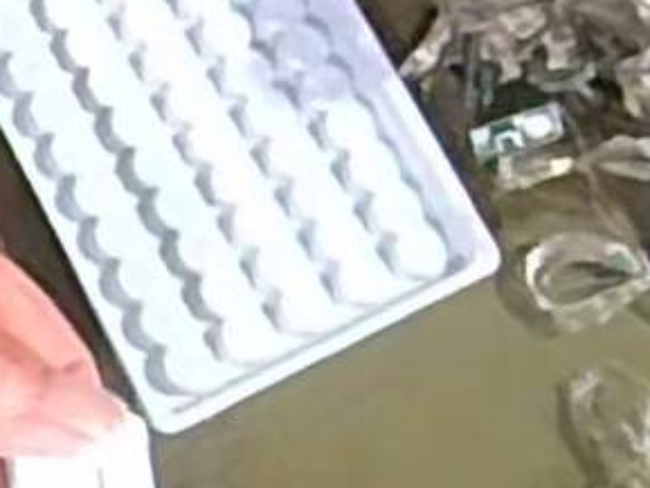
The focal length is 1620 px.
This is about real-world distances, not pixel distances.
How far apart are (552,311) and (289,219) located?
0.068 m

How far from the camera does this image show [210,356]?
14.86 inches

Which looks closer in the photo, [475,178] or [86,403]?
[86,403]

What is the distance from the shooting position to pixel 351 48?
406 mm

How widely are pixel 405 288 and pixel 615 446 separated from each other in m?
0.061

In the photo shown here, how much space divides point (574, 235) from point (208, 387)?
10.0 cm

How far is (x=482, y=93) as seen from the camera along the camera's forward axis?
0.410 m

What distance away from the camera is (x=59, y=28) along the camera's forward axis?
1.282 ft

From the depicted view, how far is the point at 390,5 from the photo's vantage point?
42.6 cm

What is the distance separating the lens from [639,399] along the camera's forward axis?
1.308ft

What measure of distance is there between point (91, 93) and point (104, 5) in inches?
0.95

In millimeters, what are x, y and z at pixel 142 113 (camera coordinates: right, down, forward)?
(-44, -31, 390)

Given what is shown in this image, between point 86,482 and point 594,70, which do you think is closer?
point 86,482

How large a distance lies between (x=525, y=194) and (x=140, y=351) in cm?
10.5

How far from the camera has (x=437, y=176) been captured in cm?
40.2

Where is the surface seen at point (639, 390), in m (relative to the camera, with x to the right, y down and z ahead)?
(0.074, 0.034, 0.399)

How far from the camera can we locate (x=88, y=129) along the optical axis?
1.263 feet

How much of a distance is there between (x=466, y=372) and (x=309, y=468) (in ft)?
0.149

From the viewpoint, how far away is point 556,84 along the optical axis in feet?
1.347

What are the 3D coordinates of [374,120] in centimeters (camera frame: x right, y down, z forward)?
(1.2, -3.0, 40.2)
